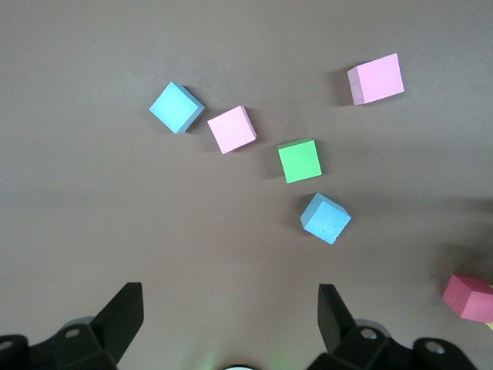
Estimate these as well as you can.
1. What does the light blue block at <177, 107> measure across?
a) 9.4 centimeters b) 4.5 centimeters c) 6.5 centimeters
c)
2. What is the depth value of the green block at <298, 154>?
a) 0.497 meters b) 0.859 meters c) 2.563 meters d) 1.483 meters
a)
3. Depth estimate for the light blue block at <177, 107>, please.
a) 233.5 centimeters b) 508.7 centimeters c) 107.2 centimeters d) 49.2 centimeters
d)
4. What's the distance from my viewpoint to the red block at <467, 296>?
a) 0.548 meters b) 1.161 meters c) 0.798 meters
a)
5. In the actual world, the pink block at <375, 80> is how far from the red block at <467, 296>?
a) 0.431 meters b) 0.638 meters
a)
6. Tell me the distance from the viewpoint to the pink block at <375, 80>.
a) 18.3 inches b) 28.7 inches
a)
